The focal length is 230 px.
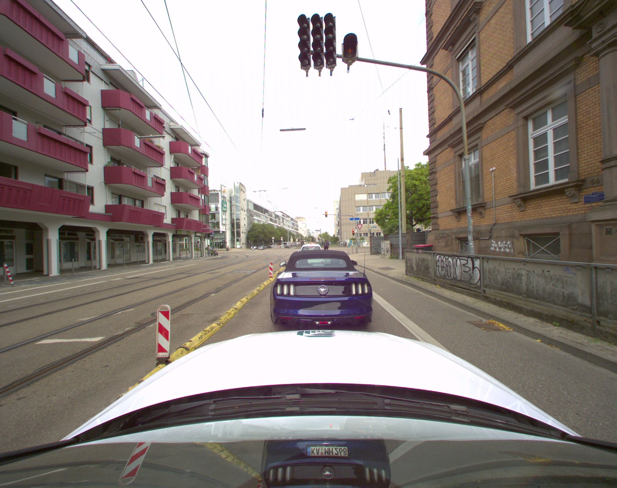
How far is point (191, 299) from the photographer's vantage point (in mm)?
6585

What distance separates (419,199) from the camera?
27.1 m

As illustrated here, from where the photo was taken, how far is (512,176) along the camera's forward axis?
7655 mm

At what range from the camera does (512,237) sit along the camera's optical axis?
7443 millimetres

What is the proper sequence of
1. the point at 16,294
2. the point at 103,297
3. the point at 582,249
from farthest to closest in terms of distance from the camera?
the point at 16,294 → the point at 103,297 → the point at 582,249

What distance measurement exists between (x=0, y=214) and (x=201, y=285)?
11.2 m

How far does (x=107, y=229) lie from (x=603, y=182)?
24610 mm

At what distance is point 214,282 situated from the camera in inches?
382

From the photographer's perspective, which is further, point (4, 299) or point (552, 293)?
point (4, 299)

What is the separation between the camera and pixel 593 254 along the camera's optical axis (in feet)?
16.9

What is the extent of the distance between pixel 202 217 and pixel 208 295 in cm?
2844

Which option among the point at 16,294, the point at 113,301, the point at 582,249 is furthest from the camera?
the point at 16,294

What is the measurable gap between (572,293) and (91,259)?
2793cm

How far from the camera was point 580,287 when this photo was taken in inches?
137

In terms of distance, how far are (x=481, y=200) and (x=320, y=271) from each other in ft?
27.0

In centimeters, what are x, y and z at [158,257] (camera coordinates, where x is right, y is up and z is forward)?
(-1904, -187, 2852)

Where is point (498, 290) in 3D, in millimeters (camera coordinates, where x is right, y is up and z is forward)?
(3991, -1020, 4955)

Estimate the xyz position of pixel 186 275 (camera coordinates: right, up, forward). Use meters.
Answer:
(-6.86, -1.73, 12.51)

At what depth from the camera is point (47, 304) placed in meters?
6.65

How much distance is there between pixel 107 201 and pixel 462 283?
22375 millimetres

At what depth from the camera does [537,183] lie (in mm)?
7175

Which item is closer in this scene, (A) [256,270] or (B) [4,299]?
(B) [4,299]
